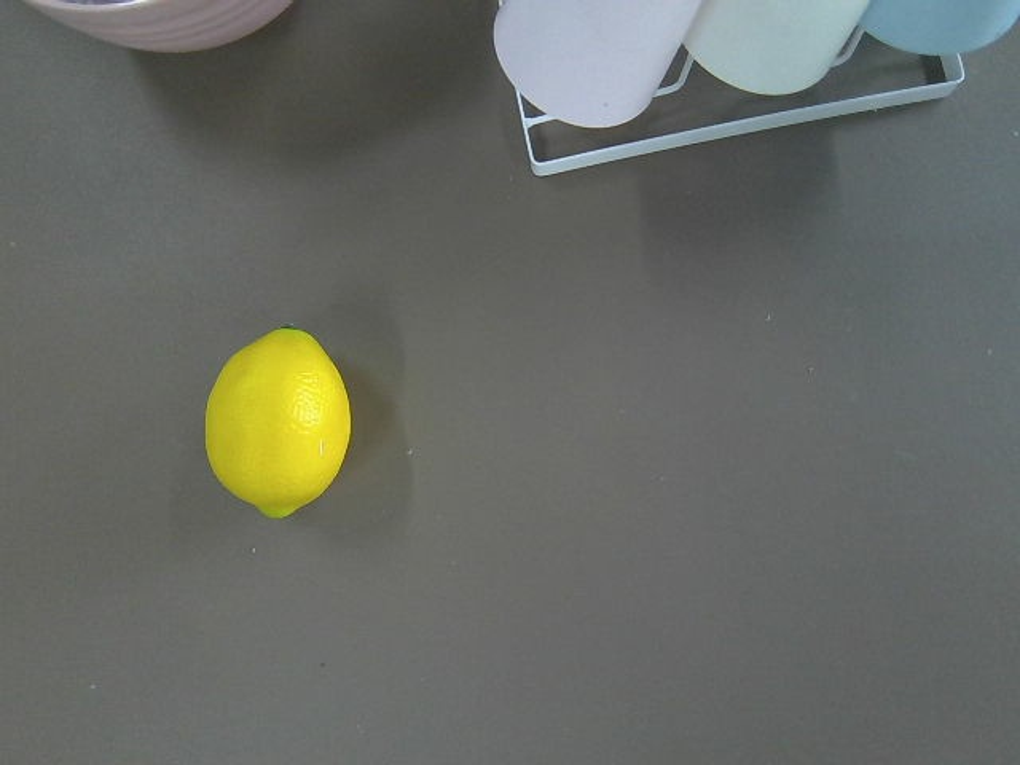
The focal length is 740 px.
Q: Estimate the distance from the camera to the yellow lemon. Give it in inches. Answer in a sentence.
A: By my estimate, the yellow lemon is 13.2 inches from the camera.
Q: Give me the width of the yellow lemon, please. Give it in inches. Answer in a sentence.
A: The physical width of the yellow lemon comes out to 2.8 inches.
